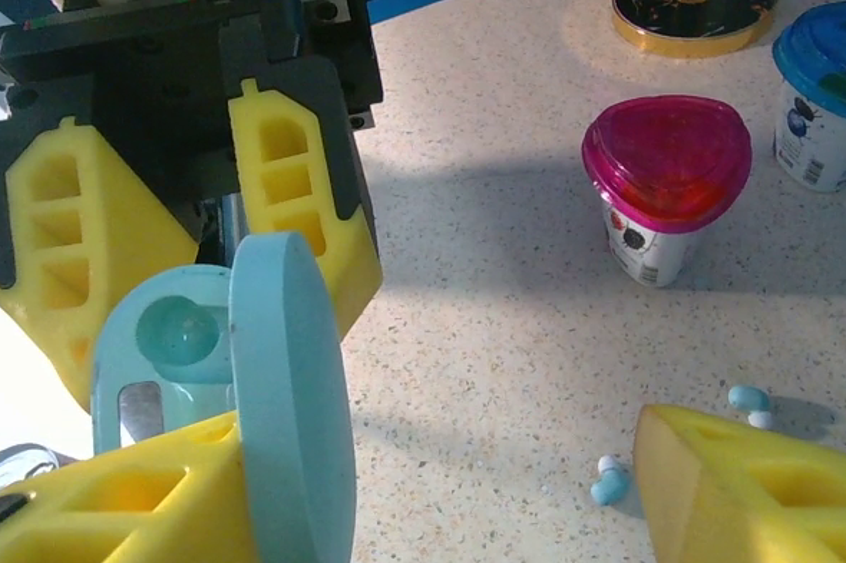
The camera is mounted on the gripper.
With pixel columns counted from the left edge, is the blue-lidded cup located at (842, 56)'s column minus the centre column negative or positive?
A) positive
B) negative

A

Once the picture is rotated 180 degrees, which would have the smaller top-origin y pixel value, the pink-lidded cup located at (667, 159) or the blue-lidded cup located at (842, 56)?
A) the pink-lidded cup
B) the blue-lidded cup

A

If someone blew on the blue-lidded cup located at (842, 56) from the side facing away from the middle of the photo, which way would it drift in the image, right or left?
A) right
B) left

B

Rotate this image 180 degrees: would the blue-lidded cup located at (842, 56) then appear lower than the pink-lidded cup located at (667, 159)?
A) no
B) yes

B

